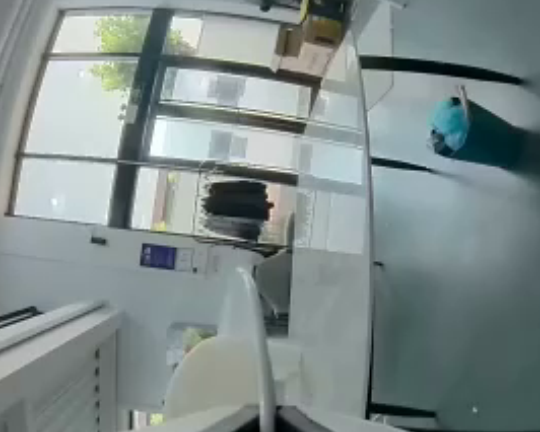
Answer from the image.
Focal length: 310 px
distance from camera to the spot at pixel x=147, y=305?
3.721 m.
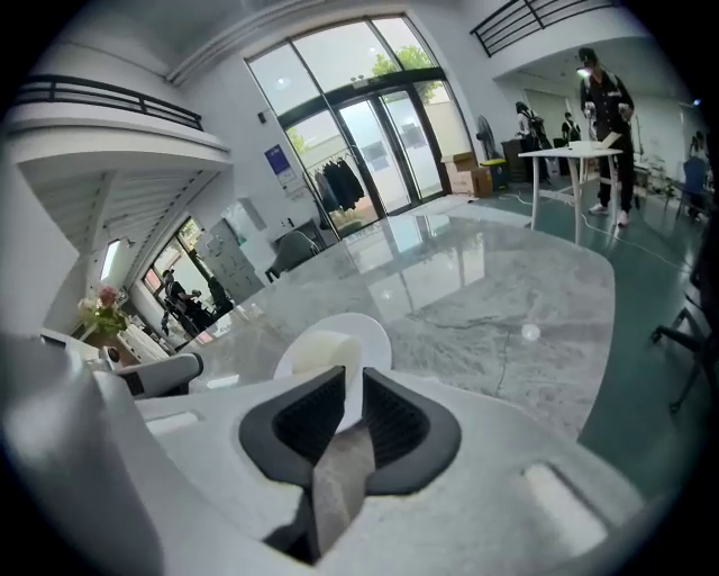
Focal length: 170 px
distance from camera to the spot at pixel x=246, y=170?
2.372 m.
